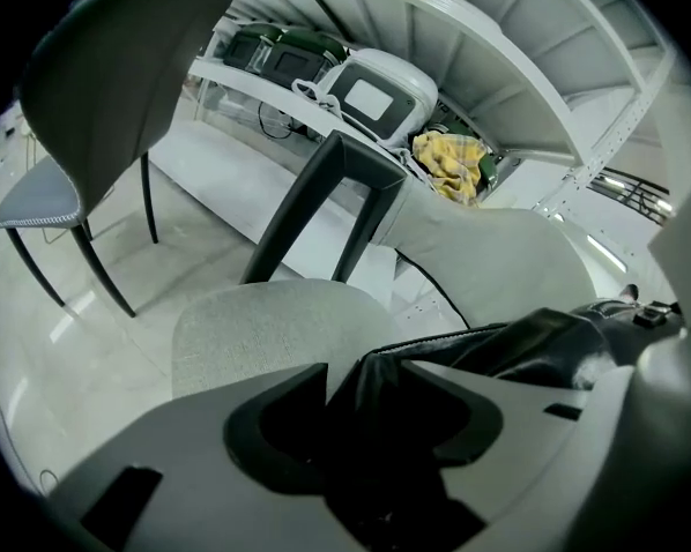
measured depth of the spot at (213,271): 59.9 centimeters
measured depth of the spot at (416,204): 22.8 centimeters
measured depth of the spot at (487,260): 25.9 centimeters
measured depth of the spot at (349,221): 102.9 centimeters
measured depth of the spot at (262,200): 75.2 centimeters
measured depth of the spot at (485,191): 44.7 centimeters
